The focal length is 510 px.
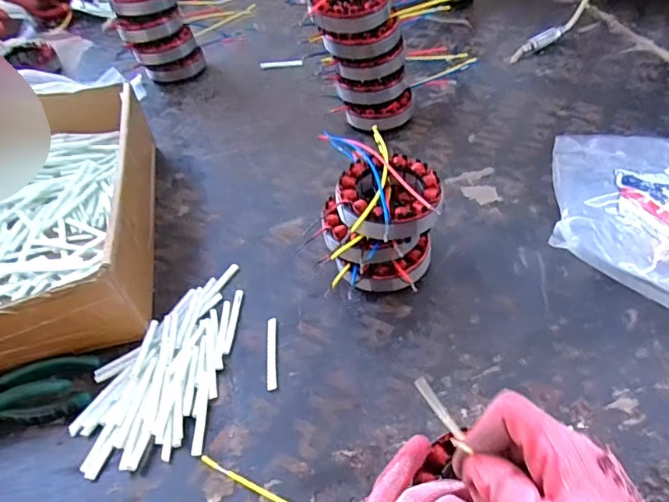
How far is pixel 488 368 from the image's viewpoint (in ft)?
1.301

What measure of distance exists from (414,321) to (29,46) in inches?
30.01

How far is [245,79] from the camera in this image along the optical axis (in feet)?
2.476

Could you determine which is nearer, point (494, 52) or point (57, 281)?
point (57, 281)

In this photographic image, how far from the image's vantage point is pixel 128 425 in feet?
1.289

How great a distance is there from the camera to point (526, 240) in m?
0.479

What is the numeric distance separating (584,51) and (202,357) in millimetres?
642

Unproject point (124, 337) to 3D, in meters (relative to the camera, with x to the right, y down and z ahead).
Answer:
(-0.177, 0.074, 0.447)

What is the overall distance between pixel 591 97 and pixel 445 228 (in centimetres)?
29.4

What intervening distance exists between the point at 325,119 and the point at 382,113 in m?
0.082

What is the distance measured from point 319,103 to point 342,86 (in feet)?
0.235

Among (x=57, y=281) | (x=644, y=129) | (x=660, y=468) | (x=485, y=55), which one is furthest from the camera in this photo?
(x=485, y=55)

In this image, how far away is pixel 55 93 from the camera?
596 millimetres

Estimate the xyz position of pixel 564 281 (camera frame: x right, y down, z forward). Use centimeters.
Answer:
(20.5, 2.7, 43.9)

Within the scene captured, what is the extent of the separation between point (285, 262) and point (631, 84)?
496 mm

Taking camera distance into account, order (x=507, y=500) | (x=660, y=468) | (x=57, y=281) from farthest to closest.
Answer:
(x=57, y=281) > (x=660, y=468) > (x=507, y=500)

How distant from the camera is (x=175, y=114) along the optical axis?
2.326 ft

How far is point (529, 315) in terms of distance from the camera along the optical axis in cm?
42.3

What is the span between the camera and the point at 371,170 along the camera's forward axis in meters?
0.430

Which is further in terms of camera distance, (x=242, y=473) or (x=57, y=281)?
(x=57, y=281)

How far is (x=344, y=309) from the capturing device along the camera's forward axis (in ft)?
1.483

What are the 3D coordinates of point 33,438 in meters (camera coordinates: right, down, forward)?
(-0.227, 0.142, 0.403)

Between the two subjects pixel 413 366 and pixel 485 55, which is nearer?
pixel 413 366
